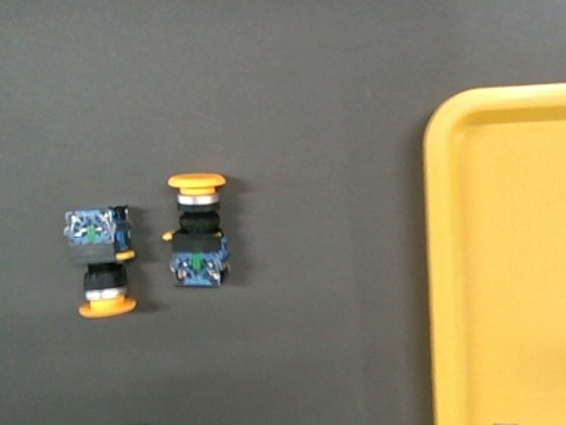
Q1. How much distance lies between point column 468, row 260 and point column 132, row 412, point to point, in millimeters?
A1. 289 mm

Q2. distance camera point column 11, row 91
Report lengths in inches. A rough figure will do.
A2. 18 in

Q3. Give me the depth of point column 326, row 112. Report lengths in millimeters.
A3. 413 mm

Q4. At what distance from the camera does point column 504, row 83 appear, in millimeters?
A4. 390 mm

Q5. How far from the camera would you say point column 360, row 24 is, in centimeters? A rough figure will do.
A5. 40 cm

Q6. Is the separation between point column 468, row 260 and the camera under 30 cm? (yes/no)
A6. no

